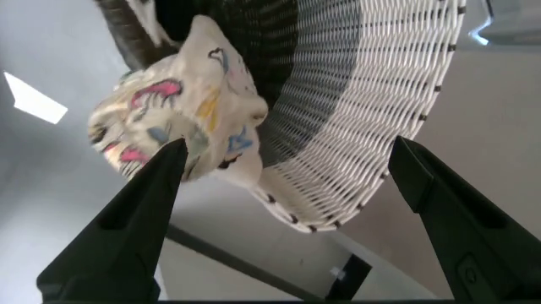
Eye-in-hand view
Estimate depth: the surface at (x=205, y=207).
The camera is 72.7 cm from the surface at (x=205, y=207).
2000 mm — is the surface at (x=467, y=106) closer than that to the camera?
yes
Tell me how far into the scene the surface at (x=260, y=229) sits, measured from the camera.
The camera is 84.2 cm from the surface at (x=260, y=229).
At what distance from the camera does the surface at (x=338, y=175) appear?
Estimated at 36.0 cm.
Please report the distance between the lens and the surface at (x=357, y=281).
The depth is 101.0 cm.
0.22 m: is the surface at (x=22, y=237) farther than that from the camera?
yes
